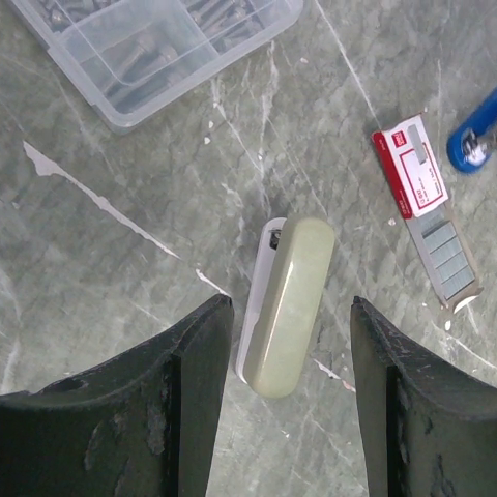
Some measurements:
The olive oblong case — real length? Roughly is fine. -> 10cm.
Which is farther from the spot the photo was taken from, the dark grey tray or the olive oblong case? -> The dark grey tray.
What distance is the white box from the camera at? Roughly is fine. -> 32cm.
